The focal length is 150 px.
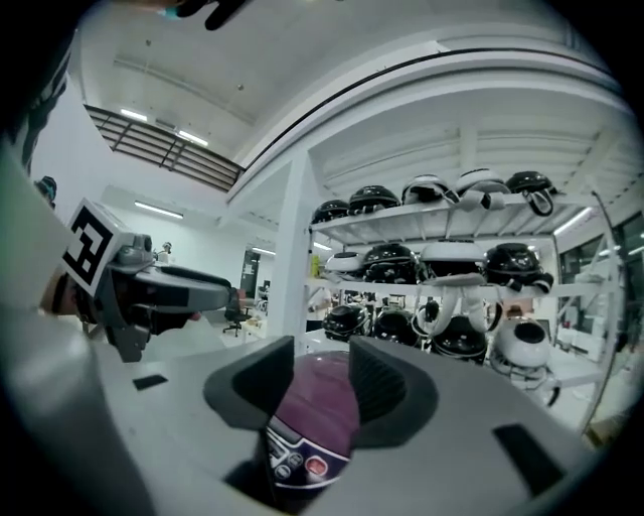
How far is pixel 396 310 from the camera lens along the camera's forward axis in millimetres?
918

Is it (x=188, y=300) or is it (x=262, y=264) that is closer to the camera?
(x=188, y=300)

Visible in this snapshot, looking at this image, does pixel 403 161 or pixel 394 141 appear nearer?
pixel 394 141

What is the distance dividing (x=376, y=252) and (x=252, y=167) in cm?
228.3

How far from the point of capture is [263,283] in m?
6.186

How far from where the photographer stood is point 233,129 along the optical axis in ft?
11.698

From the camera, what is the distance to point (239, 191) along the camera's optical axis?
2.457 meters

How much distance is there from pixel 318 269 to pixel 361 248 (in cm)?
59.9

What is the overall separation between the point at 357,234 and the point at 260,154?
9.827 ft

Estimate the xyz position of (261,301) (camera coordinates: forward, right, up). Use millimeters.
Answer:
(5936, -2572, -1752)

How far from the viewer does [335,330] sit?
3.319ft

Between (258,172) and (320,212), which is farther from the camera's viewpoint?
(258,172)

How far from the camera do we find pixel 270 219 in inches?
144.78

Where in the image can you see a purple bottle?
(317, 417)

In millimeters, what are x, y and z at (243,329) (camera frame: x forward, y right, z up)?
(1840, -1098, -952)

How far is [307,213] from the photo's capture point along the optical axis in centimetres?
122.5

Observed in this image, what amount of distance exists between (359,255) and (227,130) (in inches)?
233.44

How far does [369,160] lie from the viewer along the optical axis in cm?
159.7
